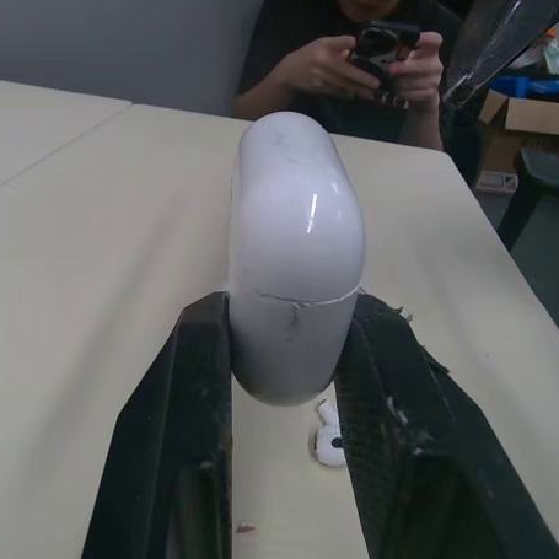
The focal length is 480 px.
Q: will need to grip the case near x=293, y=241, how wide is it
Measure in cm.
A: Roughly 2.0 cm
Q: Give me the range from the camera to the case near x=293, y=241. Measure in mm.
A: Roughly 69 mm
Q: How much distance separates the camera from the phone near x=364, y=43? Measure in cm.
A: Roughly 57.8 cm
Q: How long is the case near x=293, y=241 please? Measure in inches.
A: Roughly 2.2 in
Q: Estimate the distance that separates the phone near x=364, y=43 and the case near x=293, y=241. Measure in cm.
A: Roughly 58.9 cm
